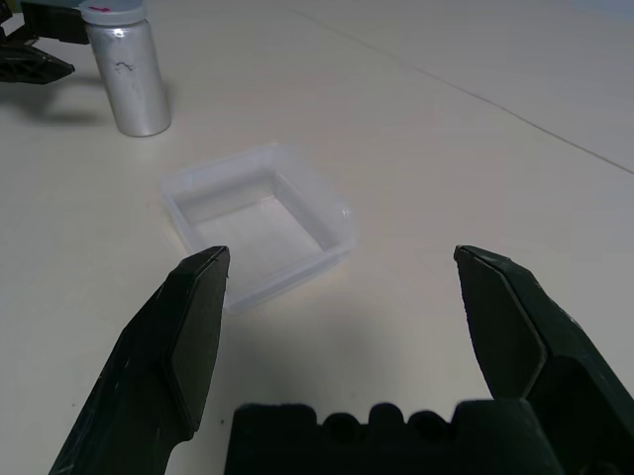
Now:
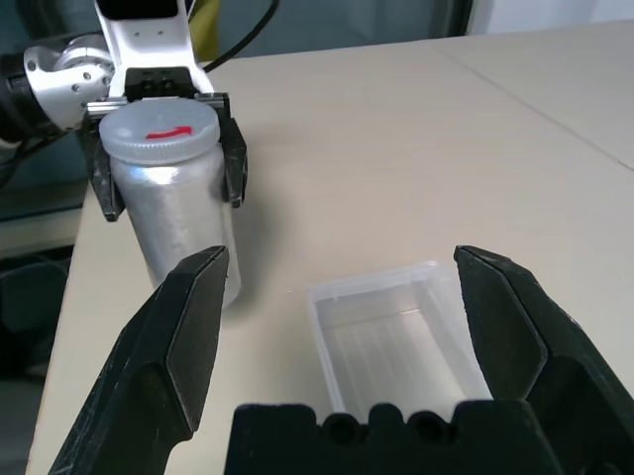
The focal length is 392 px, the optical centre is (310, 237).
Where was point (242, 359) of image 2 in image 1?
[105, 271]
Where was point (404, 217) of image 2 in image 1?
[252, 125]
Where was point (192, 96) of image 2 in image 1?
out of view
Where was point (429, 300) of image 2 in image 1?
[282, 181]
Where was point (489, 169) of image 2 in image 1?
[324, 78]
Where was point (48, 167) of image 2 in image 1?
out of view
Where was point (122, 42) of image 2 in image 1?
out of view
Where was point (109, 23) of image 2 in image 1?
out of view
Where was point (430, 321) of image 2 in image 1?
[286, 200]
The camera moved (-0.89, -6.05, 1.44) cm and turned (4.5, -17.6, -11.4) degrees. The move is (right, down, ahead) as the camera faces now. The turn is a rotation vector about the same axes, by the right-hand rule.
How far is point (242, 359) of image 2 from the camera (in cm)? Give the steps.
Match in image 1: (105, 271)
Lens distortion: small
With the camera's turn undone = (105, 271) rotated by (-4.5, 17.6, 11.4) degrees = (234, 271)
Parallax in y = 271 - 359 = -88 px
Pixels from centre = 271 - 237 = 34 px
Depth = (focal length · move down - pixels from centre · move ahead) / parallax = (392 · (-6.05) - 34 · 1.44) / (-88) = (-2371.6 - 48.96) / (-88) = -2420.56 / (-88) = 27.5 cm
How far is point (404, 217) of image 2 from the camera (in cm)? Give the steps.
Match in image 1: (252, 125)
Lens distortion: small
With the camera's turn undone = (252, 125) rotated by (-4.5, 17.6, 11.4) degrees = (393, 160)
Parallax in y = 160 - 217 = -57 px
Pixels from centre = 160 - 237 = -77 px
Depth = (focal length · move down - pixels from centre · move ahead) / parallax = (392 · (-6.05) - (-77) · 1.44) / (-57) = (-2371.6 - (-110.88)) / (-57) = -2260.72 / (-57) = 39.7 cm
